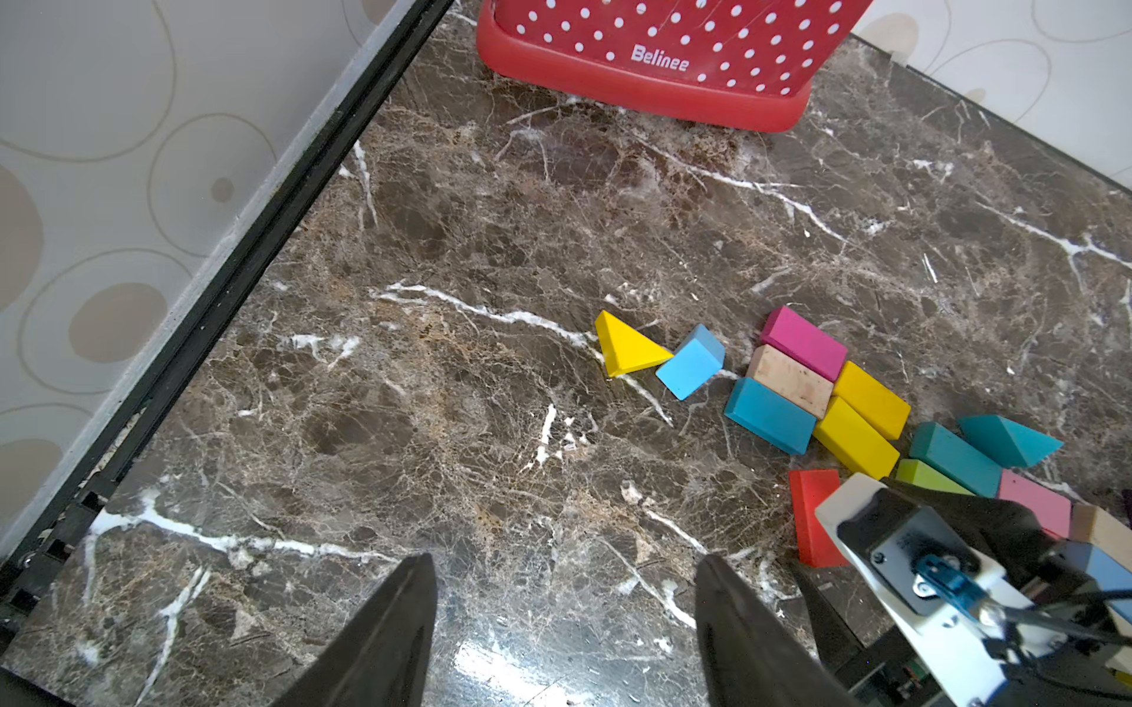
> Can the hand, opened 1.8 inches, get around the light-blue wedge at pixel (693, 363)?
Yes
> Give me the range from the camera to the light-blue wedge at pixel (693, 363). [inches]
11.2 inches from the camera.
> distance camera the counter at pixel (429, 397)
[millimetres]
Roughly 275 millimetres from the viewpoint.
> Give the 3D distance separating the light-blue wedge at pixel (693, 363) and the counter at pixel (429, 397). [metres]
Around 0.189 metres.
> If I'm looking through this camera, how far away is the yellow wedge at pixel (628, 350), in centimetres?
Estimated at 26.9 centimetres.
